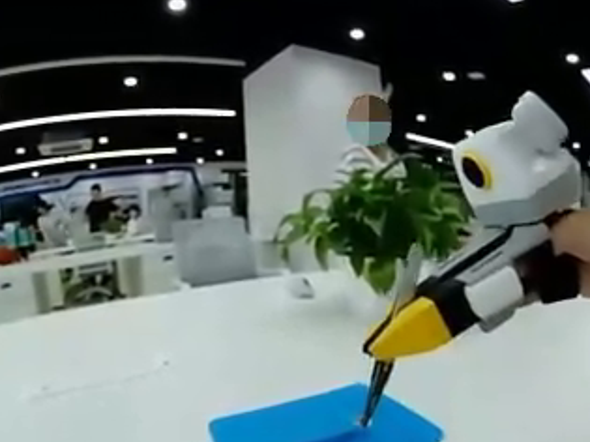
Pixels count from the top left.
Prompt: the depth at the potted plant at (375, 214)?
[1] 0.35 metres
[2] 0.73 metres
[3] 0.08 metres
[4] 0.16 metres
Response: [2]

Prompt: What is the depth value of pixel (407, 165)?
[1] 0.49 metres
[2] 0.79 metres
Response: [2]

Prompt: From the camera's point of view, is pixel (291, 113) or pixel (102, 167) farther away?
[1] pixel (102, 167)
[2] pixel (291, 113)
Response: [1]

Prompt: What's the straight distance from the potted plant at (375, 214) over to pixel (291, 113)?
[1] 1.45 metres
[2] 5.07 metres
[3] 0.78 metres
[4] 2.71 metres
Response: [4]

